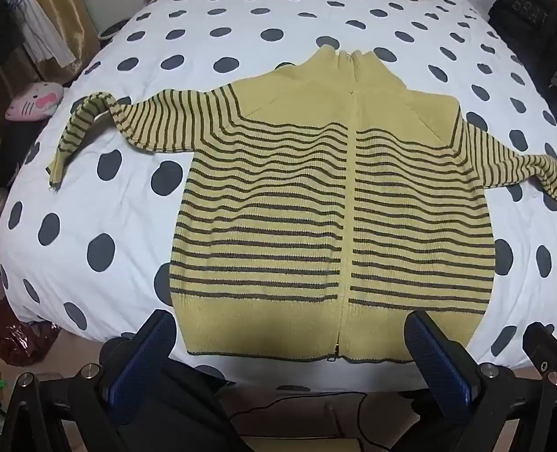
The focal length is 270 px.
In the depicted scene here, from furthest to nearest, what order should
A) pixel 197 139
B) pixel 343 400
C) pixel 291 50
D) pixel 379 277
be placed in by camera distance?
pixel 343 400 → pixel 291 50 → pixel 197 139 → pixel 379 277

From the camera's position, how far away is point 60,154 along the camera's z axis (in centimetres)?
39.3

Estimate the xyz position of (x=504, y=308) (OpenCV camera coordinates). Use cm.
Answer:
(38.5, 14.0, 33.5)

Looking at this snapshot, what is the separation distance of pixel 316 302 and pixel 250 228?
0.436 ft

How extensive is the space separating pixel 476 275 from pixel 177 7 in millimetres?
1161

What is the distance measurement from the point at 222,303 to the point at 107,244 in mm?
221

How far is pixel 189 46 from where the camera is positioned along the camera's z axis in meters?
0.58

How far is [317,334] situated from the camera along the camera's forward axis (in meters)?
0.35

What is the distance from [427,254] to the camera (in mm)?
360

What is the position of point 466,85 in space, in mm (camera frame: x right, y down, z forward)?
(494, -380, 530)

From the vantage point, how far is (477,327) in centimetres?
33.4

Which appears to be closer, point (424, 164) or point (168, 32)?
point (424, 164)

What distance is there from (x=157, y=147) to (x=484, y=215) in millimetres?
583

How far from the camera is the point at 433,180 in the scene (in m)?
0.41

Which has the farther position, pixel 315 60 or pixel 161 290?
pixel 315 60

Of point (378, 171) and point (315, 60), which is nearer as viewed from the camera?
point (378, 171)

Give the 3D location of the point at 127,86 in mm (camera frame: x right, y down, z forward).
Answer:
(-370, -338, 532)

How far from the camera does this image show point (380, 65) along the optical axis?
51.8 cm

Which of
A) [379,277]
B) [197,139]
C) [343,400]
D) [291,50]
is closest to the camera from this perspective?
[379,277]

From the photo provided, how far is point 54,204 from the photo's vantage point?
404 mm

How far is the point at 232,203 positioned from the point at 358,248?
7.52 inches

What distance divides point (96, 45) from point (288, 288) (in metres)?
2.27

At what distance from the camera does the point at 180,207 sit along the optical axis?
0.39 m
